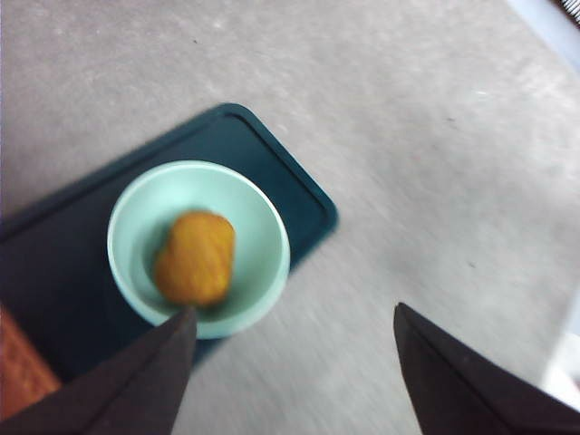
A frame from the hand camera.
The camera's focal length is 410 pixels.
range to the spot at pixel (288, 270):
36cm
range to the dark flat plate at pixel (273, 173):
40cm
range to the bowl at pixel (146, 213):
31cm
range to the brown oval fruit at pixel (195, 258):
29cm
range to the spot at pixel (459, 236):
46cm
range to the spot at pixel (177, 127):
37cm
